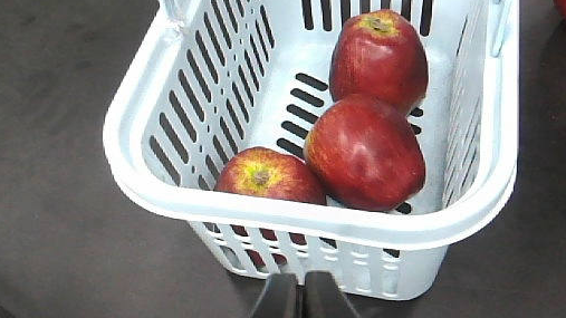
Taking the basket near (228, 73) as reference, does the apple near (362, 151) lie to the right or left of it in the picture?
right
Looking at the frame, which way is the basket near (228, 73) from the apple near (362, 151), up or down?
up
The apple near (362, 151) narrower than 40mm? Return a boolean.
false
